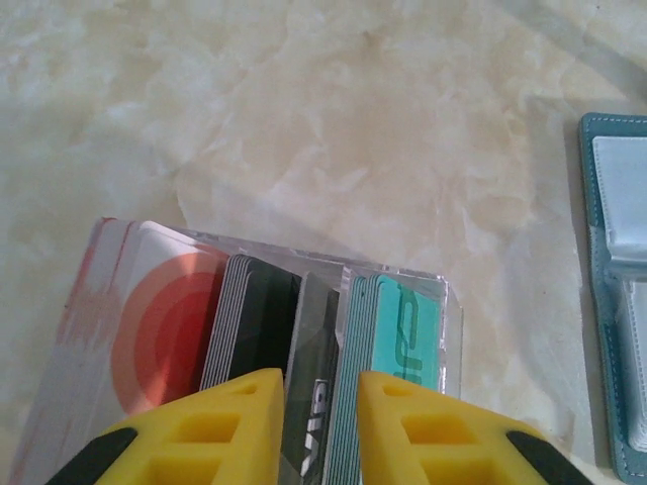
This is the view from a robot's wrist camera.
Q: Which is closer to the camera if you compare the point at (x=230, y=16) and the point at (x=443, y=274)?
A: That would be the point at (x=443, y=274).
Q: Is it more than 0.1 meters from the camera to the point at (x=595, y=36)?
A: yes
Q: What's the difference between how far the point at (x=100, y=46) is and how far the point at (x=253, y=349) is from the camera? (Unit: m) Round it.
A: By about 0.11 meters.
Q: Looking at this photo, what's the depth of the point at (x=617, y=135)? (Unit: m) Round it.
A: 0.18 meters.
